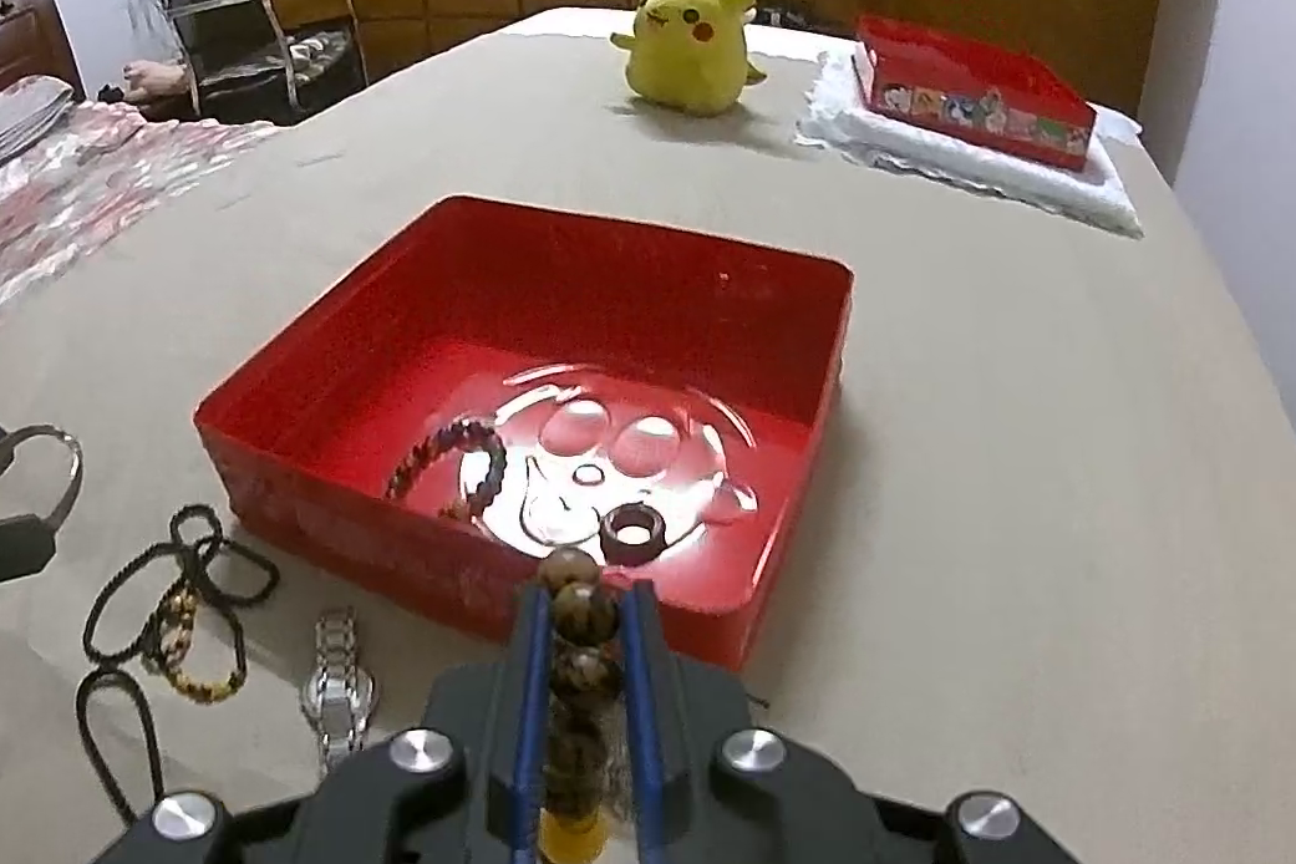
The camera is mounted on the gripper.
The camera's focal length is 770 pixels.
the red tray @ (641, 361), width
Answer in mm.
~280 mm
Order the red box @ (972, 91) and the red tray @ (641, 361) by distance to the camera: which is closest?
the red tray
